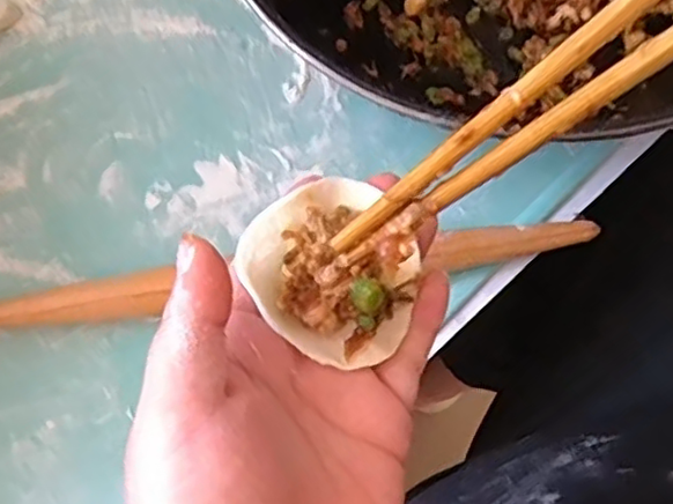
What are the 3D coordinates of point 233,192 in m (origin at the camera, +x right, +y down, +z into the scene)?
(-0.057, -0.032, 0.408)

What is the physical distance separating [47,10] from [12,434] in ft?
0.814

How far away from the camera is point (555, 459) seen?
13.18 inches

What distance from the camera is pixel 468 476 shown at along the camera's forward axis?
348mm

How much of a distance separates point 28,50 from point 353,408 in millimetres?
327

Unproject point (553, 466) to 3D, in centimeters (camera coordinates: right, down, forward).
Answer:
(9.7, 9.6, 33.0)

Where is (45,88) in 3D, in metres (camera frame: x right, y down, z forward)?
(-0.167, -0.093, 0.423)

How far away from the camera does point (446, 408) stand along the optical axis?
35.09 inches

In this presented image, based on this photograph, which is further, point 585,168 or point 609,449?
point 585,168

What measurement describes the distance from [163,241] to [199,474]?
24.0cm

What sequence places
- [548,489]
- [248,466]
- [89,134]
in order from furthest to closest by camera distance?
[89,134], [548,489], [248,466]

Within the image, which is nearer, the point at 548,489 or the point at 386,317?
the point at 386,317

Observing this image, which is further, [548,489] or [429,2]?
[429,2]

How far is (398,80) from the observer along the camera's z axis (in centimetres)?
41.6

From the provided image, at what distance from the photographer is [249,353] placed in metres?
0.213

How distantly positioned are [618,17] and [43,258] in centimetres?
30.8

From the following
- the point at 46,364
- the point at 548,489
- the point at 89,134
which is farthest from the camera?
the point at 89,134

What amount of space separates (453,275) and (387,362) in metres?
0.160

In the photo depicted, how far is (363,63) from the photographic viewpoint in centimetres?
41.4

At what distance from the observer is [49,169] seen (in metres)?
0.407

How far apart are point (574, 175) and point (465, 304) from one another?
0.103 m

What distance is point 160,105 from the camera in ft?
1.390

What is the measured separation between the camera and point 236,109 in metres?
0.425
